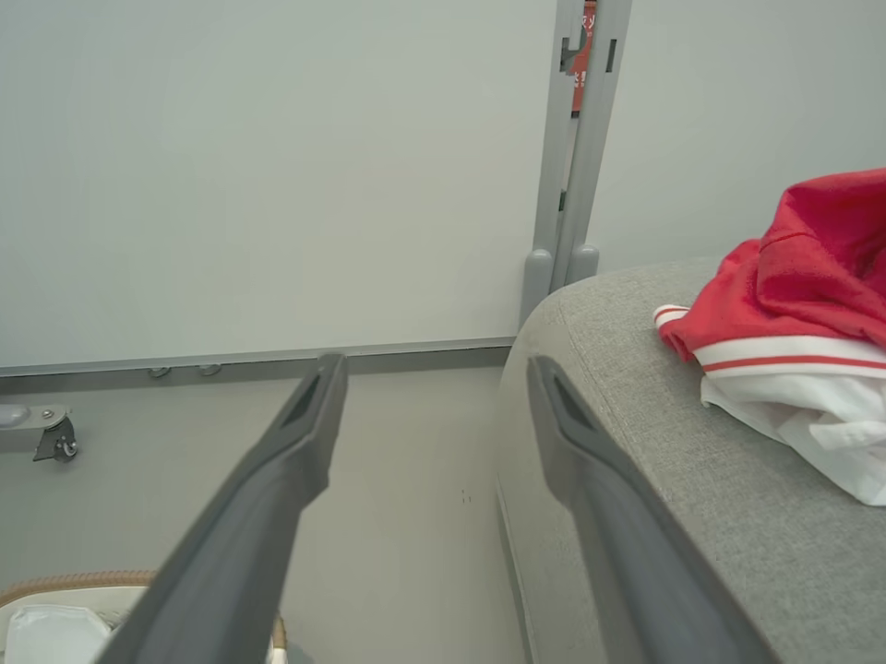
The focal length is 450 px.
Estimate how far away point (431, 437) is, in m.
0.690
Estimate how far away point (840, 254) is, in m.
0.214
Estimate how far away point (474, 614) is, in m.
0.489
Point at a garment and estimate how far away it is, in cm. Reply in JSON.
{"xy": [853, 305], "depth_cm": 19.3}
